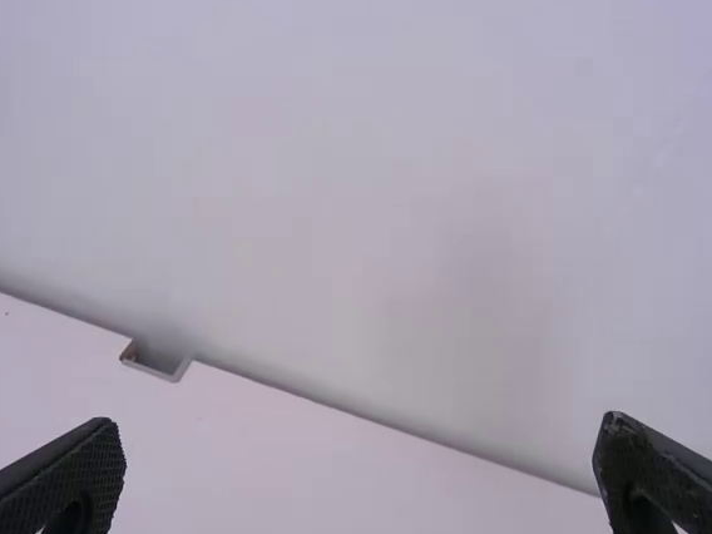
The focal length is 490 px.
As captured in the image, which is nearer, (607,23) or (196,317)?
(607,23)

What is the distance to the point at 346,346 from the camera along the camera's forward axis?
0.47 metres

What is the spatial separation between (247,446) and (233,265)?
6.60 inches

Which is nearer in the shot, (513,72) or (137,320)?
(513,72)

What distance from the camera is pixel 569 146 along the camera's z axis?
31.5cm

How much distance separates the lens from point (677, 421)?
1.423 feet

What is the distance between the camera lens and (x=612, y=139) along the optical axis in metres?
0.31

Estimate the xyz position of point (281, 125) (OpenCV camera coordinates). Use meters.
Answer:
(-0.054, -0.101, 0.351)

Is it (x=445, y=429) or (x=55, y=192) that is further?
(x=445, y=429)

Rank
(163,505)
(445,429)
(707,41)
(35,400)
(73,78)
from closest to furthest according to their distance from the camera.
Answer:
(707,41) → (73,78) → (163,505) → (35,400) → (445,429)

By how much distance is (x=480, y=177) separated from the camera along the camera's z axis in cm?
34.1

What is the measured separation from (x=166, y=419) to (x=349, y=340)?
0.18 meters

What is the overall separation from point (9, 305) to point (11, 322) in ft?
0.08

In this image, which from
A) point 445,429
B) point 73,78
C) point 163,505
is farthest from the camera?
point 445,429

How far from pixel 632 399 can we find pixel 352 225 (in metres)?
0.29

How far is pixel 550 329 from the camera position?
0.40 m

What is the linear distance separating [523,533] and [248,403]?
286 mm

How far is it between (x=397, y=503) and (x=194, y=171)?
34.1 cm

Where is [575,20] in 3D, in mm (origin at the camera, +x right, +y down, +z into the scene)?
(124, -138, 273)

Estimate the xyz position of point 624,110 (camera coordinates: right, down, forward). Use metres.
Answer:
(0.163, -0.094, 0.295)

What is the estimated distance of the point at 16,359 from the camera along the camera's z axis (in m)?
0.46

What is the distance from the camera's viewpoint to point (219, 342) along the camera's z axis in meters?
0.51

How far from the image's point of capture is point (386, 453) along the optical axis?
0.48 metres
